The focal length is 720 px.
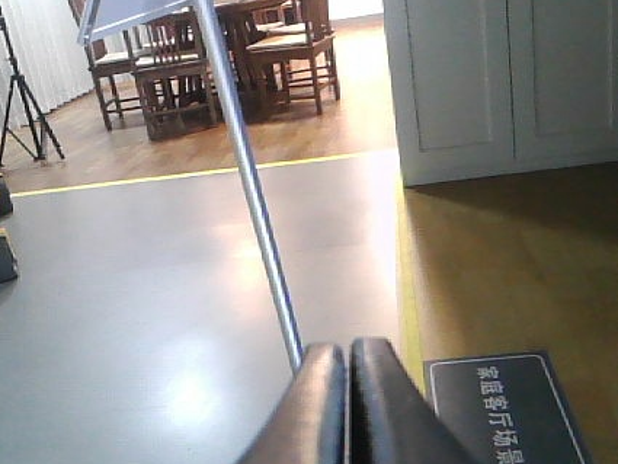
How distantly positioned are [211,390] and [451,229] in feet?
3.63

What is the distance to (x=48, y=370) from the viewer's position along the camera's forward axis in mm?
2268

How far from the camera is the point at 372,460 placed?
86mm

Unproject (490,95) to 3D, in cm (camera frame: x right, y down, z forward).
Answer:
(74.5, -56.0, 291.0)

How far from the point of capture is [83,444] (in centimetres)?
187.8

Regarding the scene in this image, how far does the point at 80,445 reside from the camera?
1.87 metres

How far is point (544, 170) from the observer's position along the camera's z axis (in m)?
2.97

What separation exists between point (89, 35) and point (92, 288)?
205.5cm

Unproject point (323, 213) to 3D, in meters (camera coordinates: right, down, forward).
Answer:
(0.063, -0.080, 3.086)

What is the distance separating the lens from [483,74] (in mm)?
2879

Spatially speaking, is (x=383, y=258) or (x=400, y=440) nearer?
(x=400, y=440)

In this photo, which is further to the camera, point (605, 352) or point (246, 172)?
point (605, 352)

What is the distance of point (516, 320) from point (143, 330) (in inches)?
46.48

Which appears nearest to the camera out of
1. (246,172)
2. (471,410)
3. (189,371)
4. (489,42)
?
(246,172)

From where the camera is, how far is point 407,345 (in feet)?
6.53

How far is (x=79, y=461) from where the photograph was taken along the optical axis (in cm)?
181.6

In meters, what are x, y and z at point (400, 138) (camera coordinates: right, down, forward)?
(0.389, -0.395, 3.032)

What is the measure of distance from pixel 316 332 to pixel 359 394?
2.08 m

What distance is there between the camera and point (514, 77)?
2.87 metres

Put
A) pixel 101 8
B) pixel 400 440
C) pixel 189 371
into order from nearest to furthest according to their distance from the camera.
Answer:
1. pixel 400 440
2. pixel 101 8
3. pixel 189 371

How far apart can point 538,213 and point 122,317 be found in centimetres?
152.2

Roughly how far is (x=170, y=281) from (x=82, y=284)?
38.6cm

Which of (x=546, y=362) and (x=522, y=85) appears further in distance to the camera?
(x=522, y=85)
